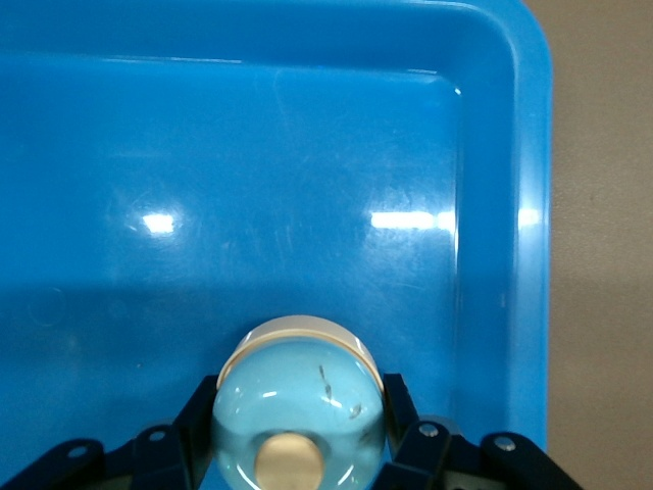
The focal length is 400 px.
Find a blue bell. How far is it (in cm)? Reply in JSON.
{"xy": [298, 407], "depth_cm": 11.8}
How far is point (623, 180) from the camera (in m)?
0.173
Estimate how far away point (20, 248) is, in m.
0.167
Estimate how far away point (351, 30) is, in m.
0.151
